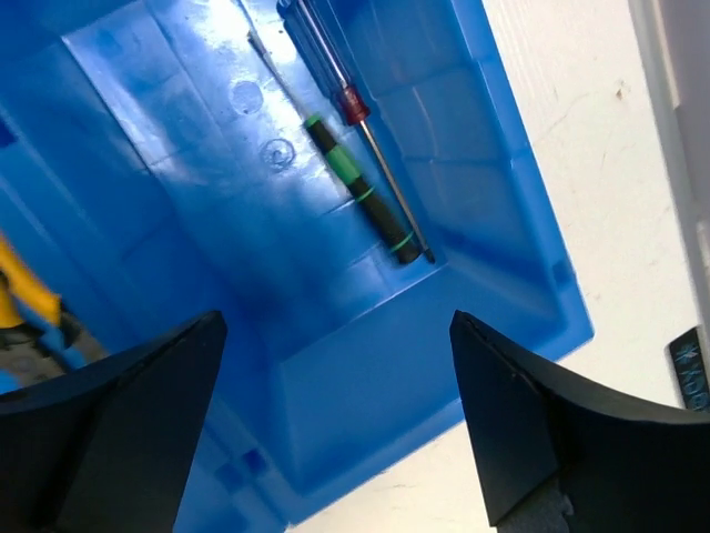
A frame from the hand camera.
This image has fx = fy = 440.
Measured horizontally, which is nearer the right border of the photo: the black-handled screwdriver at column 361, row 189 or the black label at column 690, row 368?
The black label.
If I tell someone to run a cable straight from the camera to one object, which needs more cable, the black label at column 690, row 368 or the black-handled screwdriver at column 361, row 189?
The black label.
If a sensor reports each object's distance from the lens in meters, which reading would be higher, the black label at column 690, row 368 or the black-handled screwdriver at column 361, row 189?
The black label.
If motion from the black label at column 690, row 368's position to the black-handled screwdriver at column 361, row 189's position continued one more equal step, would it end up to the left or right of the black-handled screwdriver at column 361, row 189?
Left.
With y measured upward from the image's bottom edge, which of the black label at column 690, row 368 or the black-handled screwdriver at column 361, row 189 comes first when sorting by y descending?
The black-handled screwdriver.
